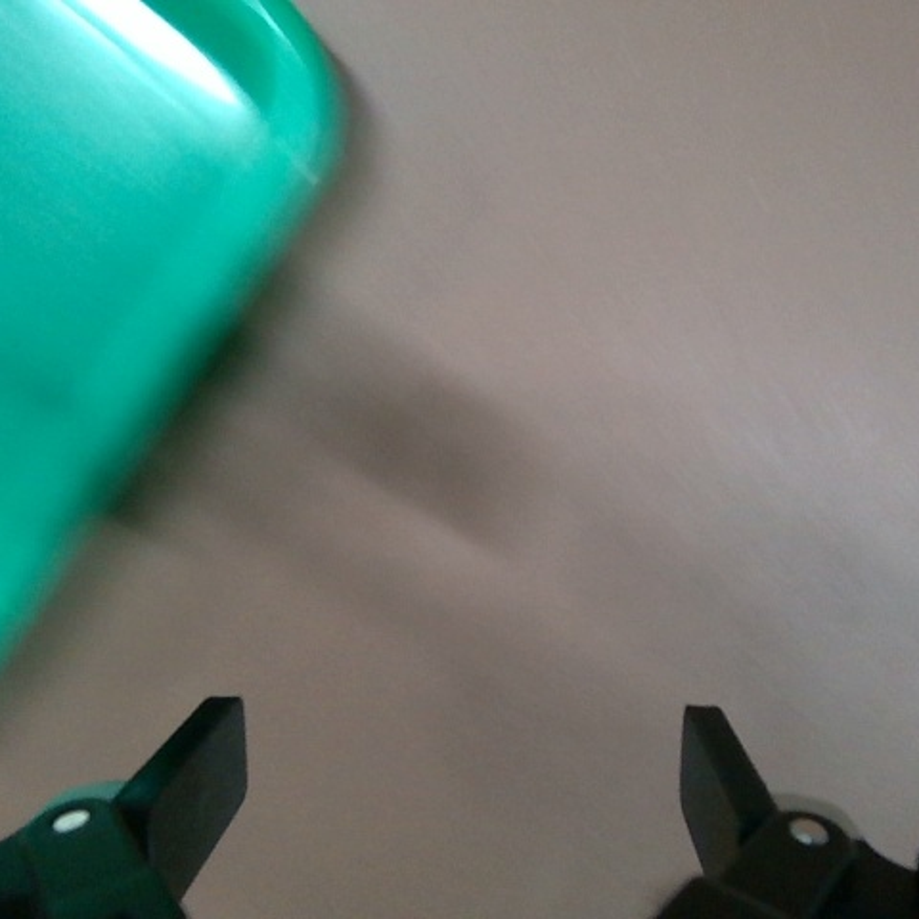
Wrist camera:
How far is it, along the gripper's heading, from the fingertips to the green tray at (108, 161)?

About 0.040 m, forward only.

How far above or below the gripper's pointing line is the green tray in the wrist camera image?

I'd say 0.139 m up.

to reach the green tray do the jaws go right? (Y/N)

N

